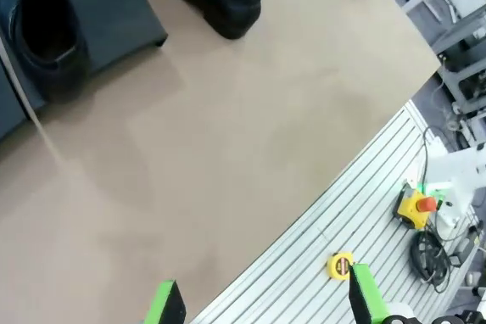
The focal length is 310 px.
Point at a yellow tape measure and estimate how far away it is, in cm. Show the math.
Location: (339, 265)
Opposite edges: (335, 279), (342, 251)
Apparent span = sqrt((342 - 335)^2 + (279 - 251)^2) = 29 px
Actual span: about 6.3 cm
Depth = focal length * actual span / apparent span = 310 * 6.3 / 29 = 67.3 cm
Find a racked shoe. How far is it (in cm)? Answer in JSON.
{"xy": [43, 36], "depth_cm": 27.7}
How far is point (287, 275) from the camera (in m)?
0.616
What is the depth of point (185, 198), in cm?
42.6
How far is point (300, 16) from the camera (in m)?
0.563
